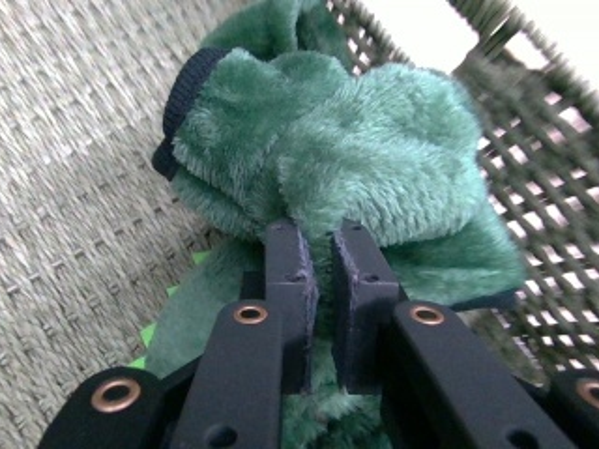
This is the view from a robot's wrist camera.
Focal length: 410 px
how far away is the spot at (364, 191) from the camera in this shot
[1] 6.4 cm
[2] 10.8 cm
2
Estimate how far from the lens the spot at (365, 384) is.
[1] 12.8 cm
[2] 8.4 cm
2
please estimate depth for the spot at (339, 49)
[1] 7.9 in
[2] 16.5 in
1
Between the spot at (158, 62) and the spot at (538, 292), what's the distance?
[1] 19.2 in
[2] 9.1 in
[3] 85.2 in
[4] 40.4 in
2
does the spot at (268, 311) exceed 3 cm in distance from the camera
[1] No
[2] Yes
2
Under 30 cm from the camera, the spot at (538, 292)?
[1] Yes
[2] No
1
